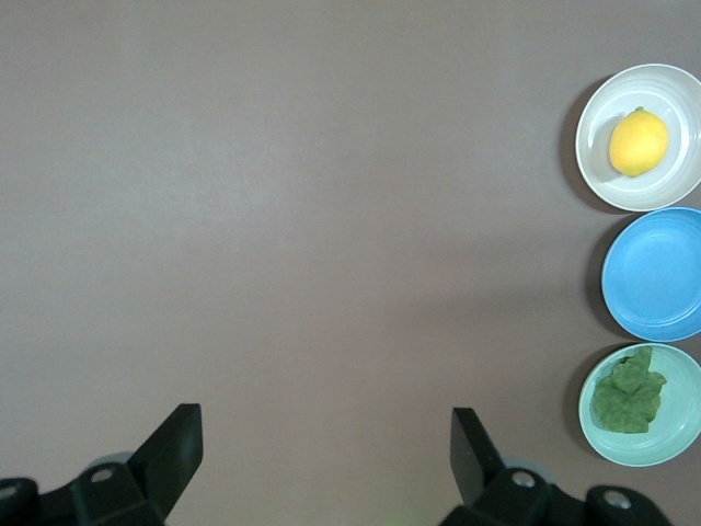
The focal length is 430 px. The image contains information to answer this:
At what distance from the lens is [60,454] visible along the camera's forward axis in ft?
2.18

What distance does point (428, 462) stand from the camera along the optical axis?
2.202ft

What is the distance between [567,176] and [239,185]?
1.558ft

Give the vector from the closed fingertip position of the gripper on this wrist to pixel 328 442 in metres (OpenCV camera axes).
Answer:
(-0.030, 0.211, 0.500)

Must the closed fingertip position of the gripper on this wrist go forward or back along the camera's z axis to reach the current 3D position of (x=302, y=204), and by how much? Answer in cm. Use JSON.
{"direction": "forward", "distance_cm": 44.9}

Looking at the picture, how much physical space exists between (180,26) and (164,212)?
255 millimetres

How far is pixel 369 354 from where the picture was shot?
2.117 ft

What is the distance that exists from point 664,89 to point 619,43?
0.09 metres

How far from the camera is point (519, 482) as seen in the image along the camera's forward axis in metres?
0.10

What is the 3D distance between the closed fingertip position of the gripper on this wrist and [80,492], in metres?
0.08

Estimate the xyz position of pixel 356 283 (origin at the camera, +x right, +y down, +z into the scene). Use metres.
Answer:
(0.004, 0.023, 0.630)

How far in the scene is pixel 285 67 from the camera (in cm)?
58.7

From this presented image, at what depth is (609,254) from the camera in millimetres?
607

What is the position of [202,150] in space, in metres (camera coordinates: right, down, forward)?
(-0.216, -0.166, 0.601)

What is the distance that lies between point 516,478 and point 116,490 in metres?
0.10

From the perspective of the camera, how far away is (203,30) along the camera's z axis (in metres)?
0.58

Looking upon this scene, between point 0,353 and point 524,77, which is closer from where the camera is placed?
point 524,77

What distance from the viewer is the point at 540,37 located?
58.5cm

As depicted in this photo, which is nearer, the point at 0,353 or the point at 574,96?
the point at 574,96

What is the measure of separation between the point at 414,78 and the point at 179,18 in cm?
33.4

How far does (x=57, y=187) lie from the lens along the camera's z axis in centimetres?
60.6

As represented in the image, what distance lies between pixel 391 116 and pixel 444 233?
0.601ft

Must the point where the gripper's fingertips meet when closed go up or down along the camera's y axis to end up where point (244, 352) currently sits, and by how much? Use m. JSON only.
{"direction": "down", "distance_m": 0.066}

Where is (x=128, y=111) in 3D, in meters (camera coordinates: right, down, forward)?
(-0.317, -0.220, 0.593)
